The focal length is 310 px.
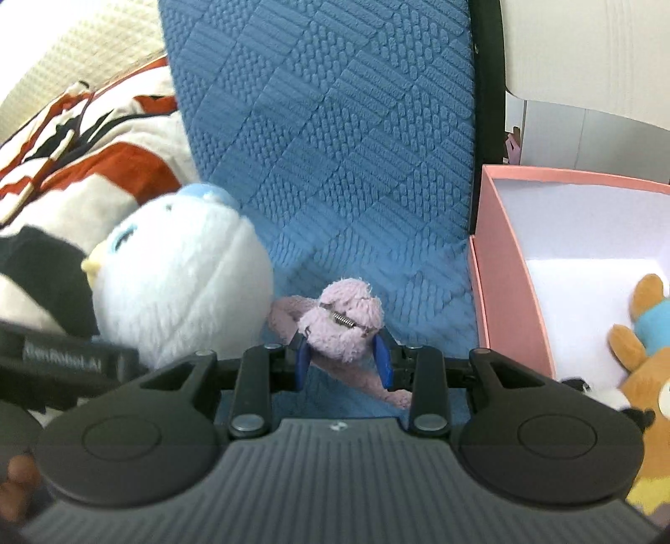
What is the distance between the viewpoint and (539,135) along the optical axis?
2.703ft

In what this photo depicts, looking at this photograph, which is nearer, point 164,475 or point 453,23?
point 164,475

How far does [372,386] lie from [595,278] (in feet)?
1.018

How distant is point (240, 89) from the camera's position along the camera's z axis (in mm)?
307

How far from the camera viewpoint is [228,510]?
0.114ft

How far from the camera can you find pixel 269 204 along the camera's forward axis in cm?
38.9

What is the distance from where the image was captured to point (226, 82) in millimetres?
303

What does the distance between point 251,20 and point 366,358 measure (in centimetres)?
34.2

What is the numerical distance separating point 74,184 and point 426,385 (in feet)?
1.588

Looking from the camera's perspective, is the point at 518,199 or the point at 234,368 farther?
the point at 518,199

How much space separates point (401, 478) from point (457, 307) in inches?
10.40

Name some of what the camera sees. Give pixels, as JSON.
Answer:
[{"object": "duck plush", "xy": [184, 289]}]

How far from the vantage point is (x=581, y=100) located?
21.1 cm

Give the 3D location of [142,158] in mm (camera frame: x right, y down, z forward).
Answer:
(-281, -151, 366)

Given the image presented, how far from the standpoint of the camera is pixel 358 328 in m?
0.128

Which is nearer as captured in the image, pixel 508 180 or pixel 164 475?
pixel 164 475

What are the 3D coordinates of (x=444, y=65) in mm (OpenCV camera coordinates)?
(99, -189, 242)

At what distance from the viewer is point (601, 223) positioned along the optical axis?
0.262m
